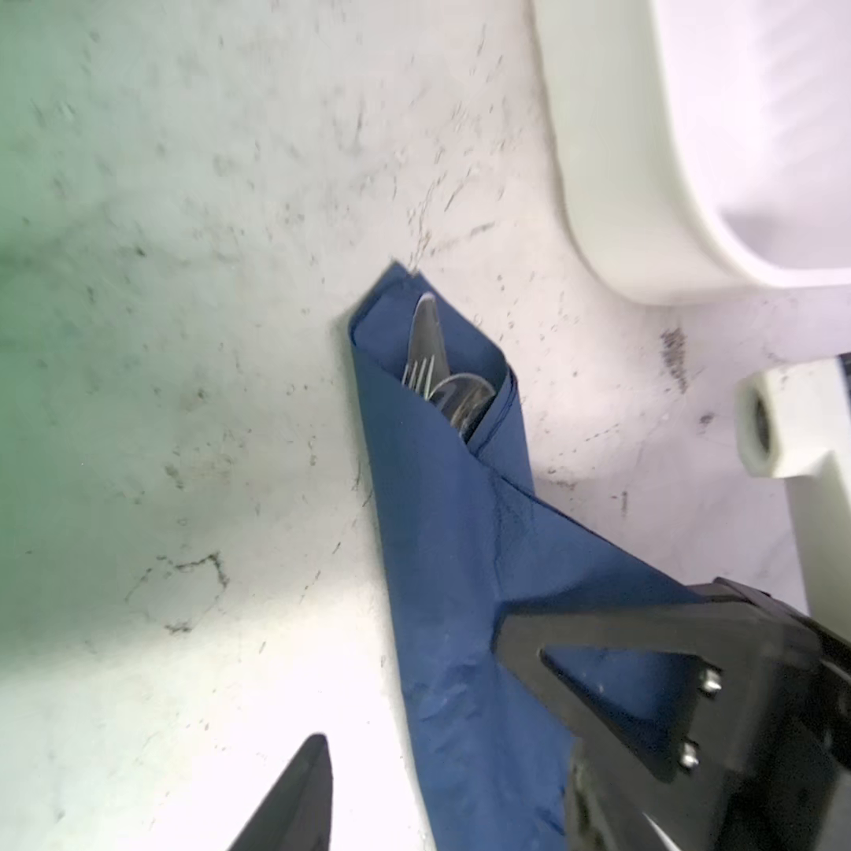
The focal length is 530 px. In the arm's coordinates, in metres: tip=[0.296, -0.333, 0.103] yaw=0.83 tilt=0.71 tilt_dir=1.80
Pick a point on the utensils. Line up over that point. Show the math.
Utensils: at (442, 368)
Going straight down, the gripper lands at: (334, 665)
Error right in the image ≈ 0.035 m
Error up in the image ≈ 0.092 m
Image right, in the arm's axes = (cos(yaw), sin(yaw)) = (cos(0.83), sin(0.83)) = (0.675, 0.738)
Image up, in the arm's axes = (-sin(yaw), cos(yaw)) = (-0.738, 0.675)
Move = error right × image right + error up × image up = 0.035 × (0.675, 0.738) + 0.092 × (-0.738, 0.675) = (-0.044, 0.088) m
New position = tip + move = (0.296, -0.333) + (-0.044, 0.088) = (0.252, -0.245) m
Distance to move = √((-0.044)² + 0.088²) = 0.098 m
Already lined up (within 0.02 m)? 0.098 ≥ 0.02, so no
